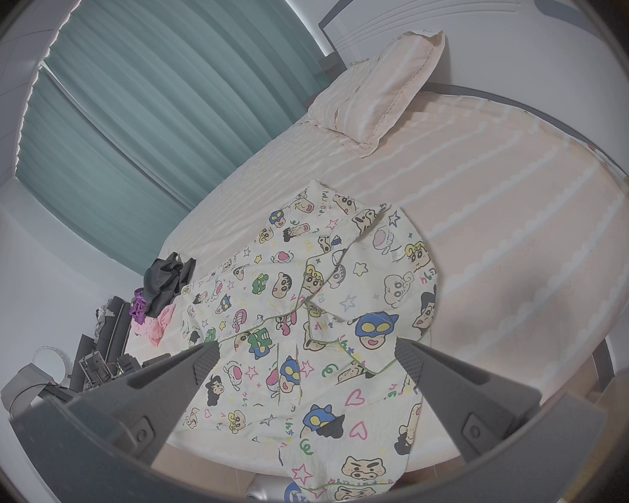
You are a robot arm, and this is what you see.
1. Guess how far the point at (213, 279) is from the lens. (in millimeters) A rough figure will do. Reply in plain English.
That's 467 mm.
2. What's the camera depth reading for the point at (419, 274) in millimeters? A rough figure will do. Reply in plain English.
Depth: 199 mm.
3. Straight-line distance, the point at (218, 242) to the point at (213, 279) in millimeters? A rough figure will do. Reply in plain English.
Approximately 188 mm.
